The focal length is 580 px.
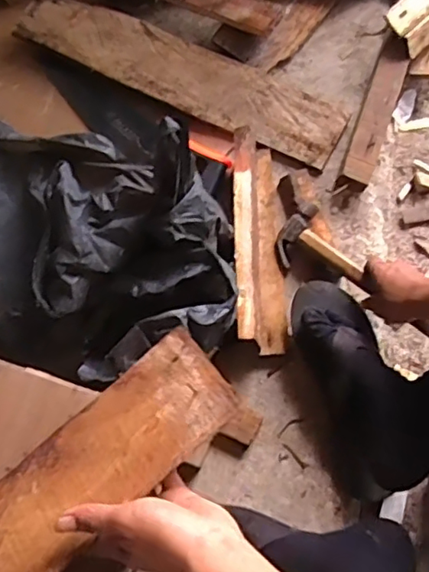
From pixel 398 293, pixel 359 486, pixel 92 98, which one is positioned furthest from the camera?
pixel 92 98

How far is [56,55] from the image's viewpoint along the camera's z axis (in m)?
0.942

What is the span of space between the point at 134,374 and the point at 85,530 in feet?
0.429

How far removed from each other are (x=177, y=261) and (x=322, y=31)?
52.4 centimetres

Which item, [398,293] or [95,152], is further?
[95,152]

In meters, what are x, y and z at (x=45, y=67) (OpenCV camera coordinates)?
(-0.277, -0.367, 0.953)

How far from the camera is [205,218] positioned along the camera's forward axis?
0.674m

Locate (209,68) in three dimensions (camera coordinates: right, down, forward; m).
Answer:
(-0.005, -0.358, 0.913)

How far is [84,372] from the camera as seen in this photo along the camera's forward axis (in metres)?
0.685

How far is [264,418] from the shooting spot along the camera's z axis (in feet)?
2.454

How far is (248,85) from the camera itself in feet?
2.924

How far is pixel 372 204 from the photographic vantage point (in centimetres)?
84.4

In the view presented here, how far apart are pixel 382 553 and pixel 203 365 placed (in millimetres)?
290

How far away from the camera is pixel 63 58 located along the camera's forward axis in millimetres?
940

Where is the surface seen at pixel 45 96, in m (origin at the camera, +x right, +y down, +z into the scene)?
(-0.273, -0.315, 0.945)

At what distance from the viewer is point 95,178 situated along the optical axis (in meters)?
0.758

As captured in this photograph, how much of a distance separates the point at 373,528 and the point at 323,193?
0.453m

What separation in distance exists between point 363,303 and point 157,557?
440mm

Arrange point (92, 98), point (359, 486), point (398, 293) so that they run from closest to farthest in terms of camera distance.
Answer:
point (398, 293), point (359, 486), point (92, 98)

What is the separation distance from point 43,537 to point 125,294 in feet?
0.899

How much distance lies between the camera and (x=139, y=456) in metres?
0.503

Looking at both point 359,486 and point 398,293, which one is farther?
point 359,486

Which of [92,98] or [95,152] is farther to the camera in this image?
[92,98]
